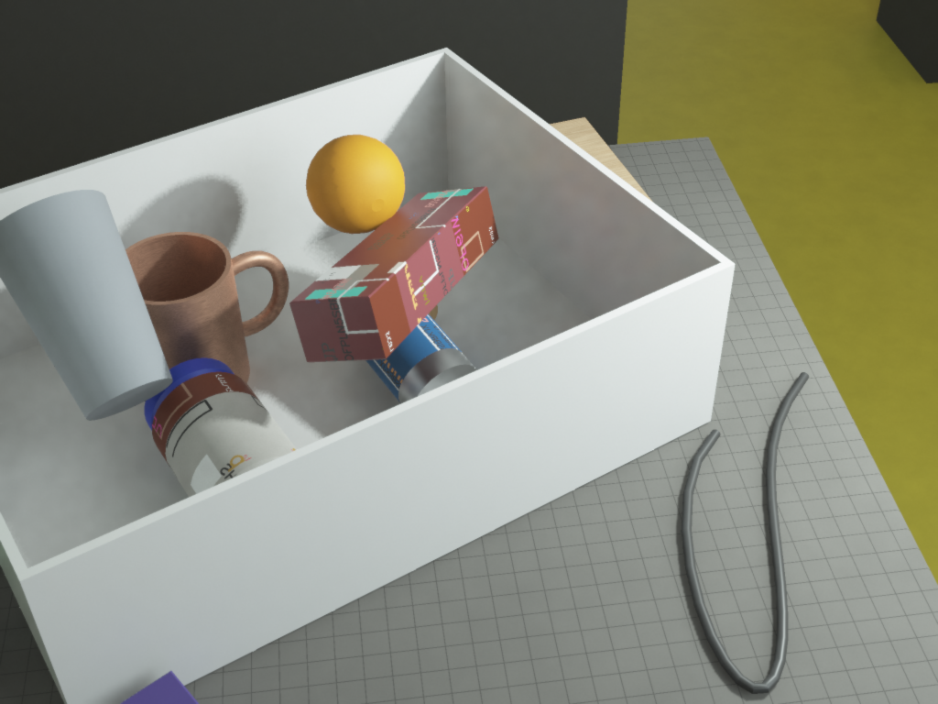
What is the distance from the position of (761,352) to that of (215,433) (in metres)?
0.359

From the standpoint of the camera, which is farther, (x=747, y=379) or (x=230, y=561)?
(x=747, y=379)

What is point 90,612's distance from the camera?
1.885 feet

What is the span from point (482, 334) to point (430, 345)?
0.091 m

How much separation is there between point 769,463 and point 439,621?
0.220m

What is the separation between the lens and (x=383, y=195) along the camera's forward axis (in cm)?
77.1

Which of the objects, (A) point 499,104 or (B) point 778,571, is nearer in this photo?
(B) point 778,571

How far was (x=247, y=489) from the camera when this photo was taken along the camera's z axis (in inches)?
23.08

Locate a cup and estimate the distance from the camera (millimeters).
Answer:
(82, 301), 676 millimeters

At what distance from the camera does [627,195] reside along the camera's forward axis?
75.6cm

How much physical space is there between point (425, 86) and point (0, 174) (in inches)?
25.24

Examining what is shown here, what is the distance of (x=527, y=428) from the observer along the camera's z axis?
679 millimetres

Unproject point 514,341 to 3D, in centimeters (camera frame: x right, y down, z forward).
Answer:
(3.0, -0.7, 83.2)

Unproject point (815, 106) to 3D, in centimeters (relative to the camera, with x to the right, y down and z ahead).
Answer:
(76.3, -53.9, 280.1)

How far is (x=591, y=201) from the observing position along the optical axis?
793 mm

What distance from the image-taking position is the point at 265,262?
0.785m

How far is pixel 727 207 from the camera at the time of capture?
95.2cm
